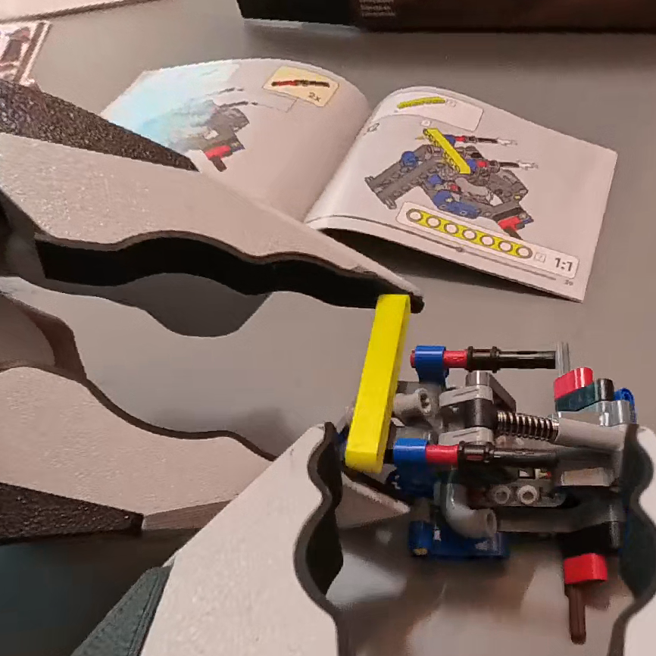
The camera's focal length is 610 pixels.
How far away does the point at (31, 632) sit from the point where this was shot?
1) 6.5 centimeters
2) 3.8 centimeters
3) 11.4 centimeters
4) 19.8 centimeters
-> 4) 19.8 centimeters
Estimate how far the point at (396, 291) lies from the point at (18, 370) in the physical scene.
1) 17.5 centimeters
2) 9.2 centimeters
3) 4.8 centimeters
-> 2) 9.2 centimeters
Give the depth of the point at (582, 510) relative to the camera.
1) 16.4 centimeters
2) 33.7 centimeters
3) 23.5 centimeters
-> 1) 16.4 centimeters
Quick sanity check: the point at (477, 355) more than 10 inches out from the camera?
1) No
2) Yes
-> 1) No
